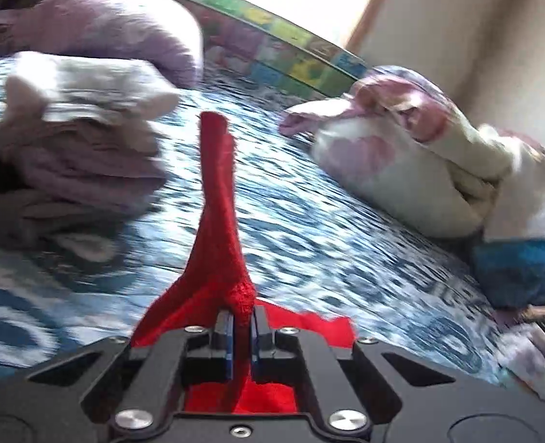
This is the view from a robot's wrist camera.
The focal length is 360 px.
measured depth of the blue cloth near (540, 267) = 80 centimetres.
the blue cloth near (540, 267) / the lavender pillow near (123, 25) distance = 142 centimetres.
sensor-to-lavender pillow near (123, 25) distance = 94 centimetres.
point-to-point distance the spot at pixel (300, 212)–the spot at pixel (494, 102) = 161 centimetres.
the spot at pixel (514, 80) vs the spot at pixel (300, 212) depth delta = 79 centimetres.
